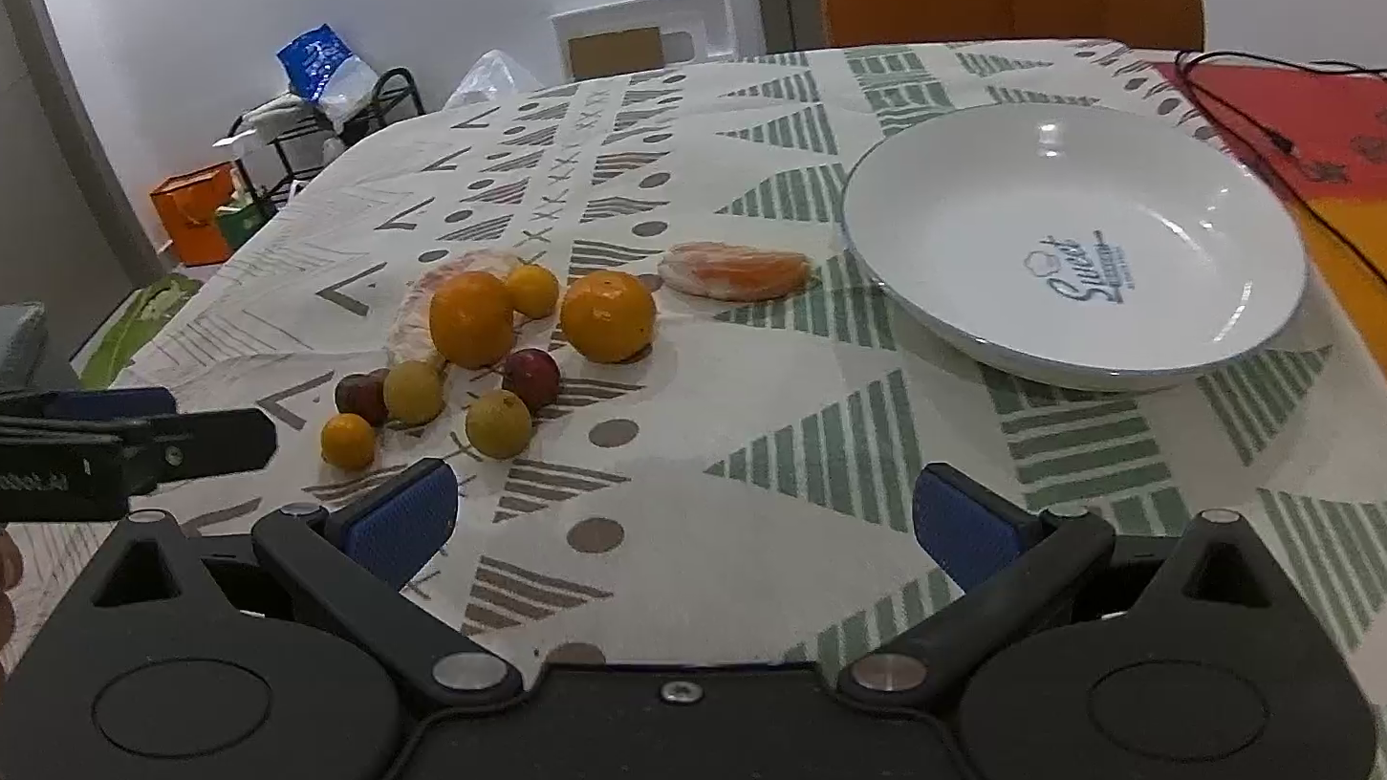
Of the small orange fruit near [610, 309] and the dull yellow-brown round fruit near [498, 425], the narrower object in reality is the dull yellow-brown round fruit.
If the small orange fruit near [610, 309] were picked up and set down at the plate near [1077, 245], it would have traveled across the image to the right.
Moving the plate near [1077, 245] over to the dull yellow-brown round fruit near [498, 425] requires a horizontal shift in the frame to the left.
Toward the plate near [1077, 245], the dull yellow-brown round fruit near [498, 425] must move in the image in this vertical direction: up.
